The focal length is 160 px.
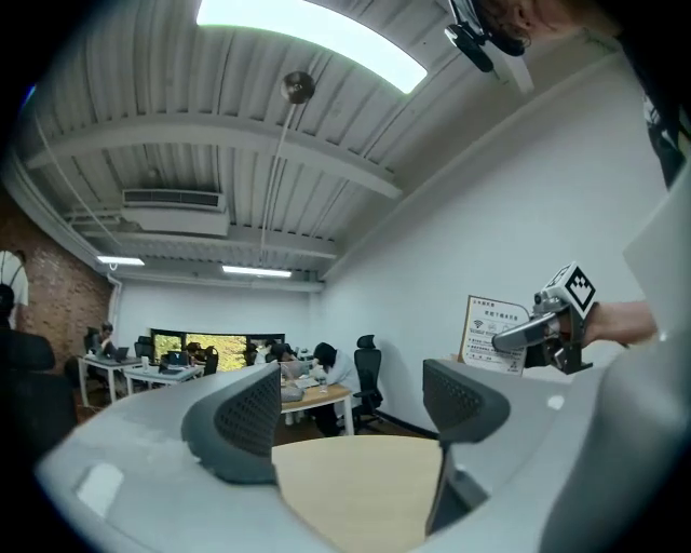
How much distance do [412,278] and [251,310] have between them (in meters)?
3.664

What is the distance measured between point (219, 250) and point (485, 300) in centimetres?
379.5

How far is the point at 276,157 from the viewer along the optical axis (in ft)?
3.382

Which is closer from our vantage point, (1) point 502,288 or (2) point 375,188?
(1) point 502,288

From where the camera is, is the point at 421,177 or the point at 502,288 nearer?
the point at 502,288

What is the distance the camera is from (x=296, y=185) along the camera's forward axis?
1.732 m

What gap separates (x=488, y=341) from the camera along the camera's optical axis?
19.4cm

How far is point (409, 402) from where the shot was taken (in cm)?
150.8

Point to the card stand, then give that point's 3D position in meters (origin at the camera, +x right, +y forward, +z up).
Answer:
(495, 332), at (0.220, 0.194, -0.076)

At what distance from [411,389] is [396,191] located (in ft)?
7.044

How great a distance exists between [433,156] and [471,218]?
2.436ft

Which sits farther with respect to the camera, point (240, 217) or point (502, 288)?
point (240, 217)

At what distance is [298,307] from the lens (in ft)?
13.587

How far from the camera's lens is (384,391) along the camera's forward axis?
1.860 metres

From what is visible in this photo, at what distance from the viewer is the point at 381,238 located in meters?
2.118

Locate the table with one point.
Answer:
[357,487]

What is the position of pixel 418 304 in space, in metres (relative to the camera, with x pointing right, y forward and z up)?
(0.688, 1.574, -0.225)

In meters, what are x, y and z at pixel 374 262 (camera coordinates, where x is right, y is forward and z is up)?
(0.330, 2.237, 0.263)

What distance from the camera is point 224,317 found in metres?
3.208
